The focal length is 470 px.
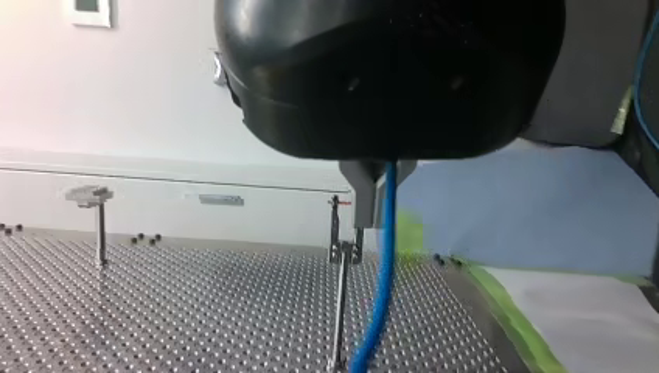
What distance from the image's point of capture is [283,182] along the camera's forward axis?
1340 millimetres

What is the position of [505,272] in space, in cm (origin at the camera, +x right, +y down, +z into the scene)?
(29.2, 12.2, 80.8)

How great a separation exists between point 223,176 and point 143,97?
1.288ft

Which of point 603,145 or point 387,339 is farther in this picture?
point 603,145

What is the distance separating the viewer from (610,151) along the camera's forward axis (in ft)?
4.081

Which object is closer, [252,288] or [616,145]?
[252,288]

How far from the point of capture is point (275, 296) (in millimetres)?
621

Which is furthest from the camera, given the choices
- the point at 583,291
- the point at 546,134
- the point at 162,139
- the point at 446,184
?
the point at 162,139

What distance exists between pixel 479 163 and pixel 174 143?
0.938 m

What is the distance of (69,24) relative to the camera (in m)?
1.396

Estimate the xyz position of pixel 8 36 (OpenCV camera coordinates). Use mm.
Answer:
(-966, -488, 1393)

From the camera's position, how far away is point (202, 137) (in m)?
1.517

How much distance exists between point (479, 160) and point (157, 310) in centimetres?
98.2

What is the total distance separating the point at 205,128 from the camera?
1511mm

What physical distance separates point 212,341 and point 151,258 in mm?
285

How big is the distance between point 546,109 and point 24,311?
1.316 m

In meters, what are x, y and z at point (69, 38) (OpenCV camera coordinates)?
(-0.788, -0.485, 1.405)

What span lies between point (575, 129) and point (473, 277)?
2.461 feet

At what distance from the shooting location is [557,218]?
1074 mm

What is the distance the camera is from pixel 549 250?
3.281 ft

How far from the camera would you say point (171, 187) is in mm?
1295

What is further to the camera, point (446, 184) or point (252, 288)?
point (446, 184)

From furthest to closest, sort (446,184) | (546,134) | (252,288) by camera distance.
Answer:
(546,134) > (446,184) > (252,288)
